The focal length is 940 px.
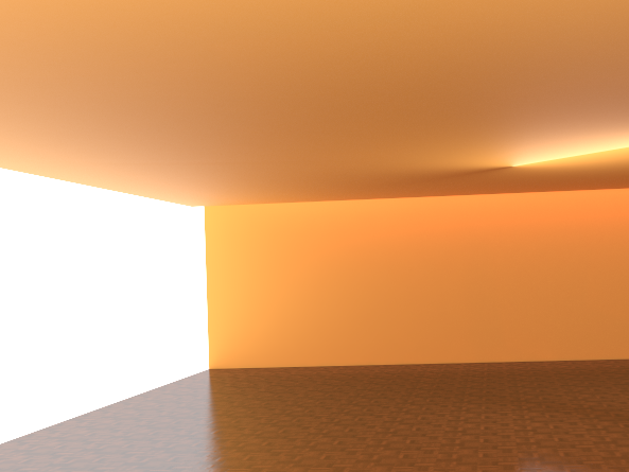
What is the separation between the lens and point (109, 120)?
440cm

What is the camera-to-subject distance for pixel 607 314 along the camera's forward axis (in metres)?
9.42

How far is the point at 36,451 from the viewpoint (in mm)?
5626

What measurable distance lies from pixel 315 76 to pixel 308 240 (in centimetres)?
653

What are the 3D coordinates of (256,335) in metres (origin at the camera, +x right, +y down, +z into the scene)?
(-0.62, 1.06, 10.10)

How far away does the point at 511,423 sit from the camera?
19.0 feet

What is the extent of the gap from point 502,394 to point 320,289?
10.5 feet

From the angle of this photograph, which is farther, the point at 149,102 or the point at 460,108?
the point at 460,108

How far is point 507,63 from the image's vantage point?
334cm

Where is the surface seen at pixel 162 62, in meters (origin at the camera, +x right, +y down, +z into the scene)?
(-0.51, -0.59, 3.24)

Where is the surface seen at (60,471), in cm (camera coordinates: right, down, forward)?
(-131, 123, 499)

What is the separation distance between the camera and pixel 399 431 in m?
5.72

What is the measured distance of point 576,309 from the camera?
9.48 m

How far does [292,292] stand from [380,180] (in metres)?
2.77

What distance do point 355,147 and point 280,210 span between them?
459 centimetres

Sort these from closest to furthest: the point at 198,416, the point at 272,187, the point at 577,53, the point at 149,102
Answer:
1. the point at 577,53
2. the point at 149,102
3. the point at 198,416
4. the point at 272,187

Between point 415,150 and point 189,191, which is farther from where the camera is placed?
point 189,191

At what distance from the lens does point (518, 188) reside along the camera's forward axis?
28.4 ft

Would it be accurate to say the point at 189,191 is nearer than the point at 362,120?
No

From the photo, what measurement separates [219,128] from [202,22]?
6.46ft

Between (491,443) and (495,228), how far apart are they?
15.6ft

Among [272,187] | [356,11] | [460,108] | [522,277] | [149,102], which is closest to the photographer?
[356,11]

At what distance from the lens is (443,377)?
8.49m
